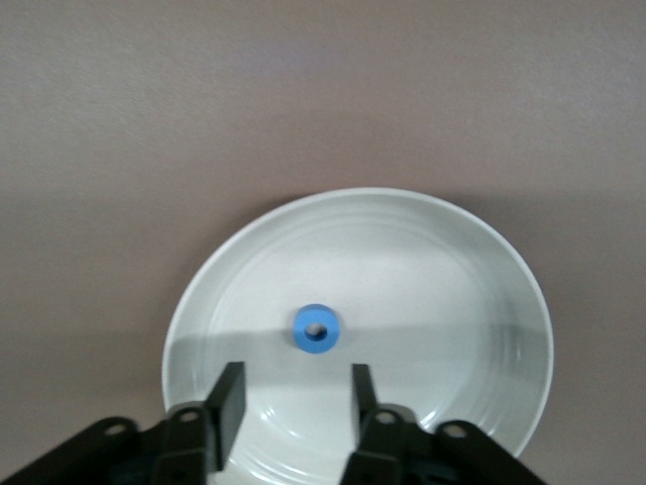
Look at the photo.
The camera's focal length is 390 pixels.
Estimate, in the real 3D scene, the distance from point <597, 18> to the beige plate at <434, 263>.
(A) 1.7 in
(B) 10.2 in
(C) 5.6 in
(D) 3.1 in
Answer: (C)
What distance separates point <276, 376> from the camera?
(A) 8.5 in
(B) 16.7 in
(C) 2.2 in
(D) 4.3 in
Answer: (A)
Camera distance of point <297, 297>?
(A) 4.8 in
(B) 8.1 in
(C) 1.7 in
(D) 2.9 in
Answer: (B)
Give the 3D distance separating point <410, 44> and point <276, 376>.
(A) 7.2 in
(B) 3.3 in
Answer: (A)
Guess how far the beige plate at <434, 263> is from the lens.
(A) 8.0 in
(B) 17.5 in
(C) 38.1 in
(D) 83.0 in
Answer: (A)
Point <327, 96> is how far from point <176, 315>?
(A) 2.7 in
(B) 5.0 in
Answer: (B)
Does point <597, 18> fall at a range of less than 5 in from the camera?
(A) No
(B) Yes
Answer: (A)
